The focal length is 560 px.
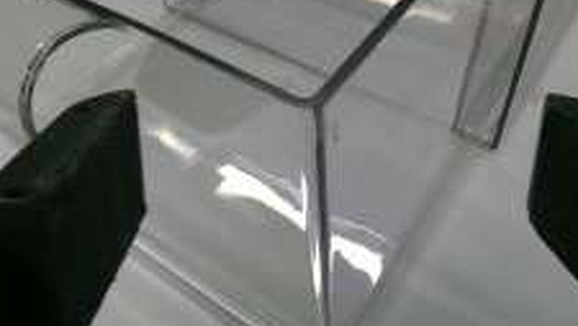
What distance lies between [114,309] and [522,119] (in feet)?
0.495

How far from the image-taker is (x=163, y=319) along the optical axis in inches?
6.56

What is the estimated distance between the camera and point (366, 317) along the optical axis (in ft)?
0.534

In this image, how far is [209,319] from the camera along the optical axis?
166mm

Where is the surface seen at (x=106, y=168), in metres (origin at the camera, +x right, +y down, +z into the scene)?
(-0.027, 0.001, 0.082)

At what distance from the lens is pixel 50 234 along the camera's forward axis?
2.63 inches

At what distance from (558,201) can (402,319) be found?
0.080 m

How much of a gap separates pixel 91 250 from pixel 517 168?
0.497 feet

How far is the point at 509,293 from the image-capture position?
0.163m

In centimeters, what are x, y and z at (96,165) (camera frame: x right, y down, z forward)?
(-2.7, 0.0, 7.8)

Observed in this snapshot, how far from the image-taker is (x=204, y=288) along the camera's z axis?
0.171 m

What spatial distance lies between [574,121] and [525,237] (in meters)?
0.097

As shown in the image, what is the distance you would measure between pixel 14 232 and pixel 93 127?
20 mm

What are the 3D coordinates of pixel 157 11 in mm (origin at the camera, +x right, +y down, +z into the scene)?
(-60, -69, 250)

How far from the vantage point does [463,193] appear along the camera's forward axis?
0.184 m

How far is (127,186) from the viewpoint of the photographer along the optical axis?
0.294ft

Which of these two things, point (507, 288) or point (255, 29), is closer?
point (507, 288)

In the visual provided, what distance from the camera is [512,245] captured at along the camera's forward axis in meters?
0.172

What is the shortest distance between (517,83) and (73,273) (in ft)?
0.442
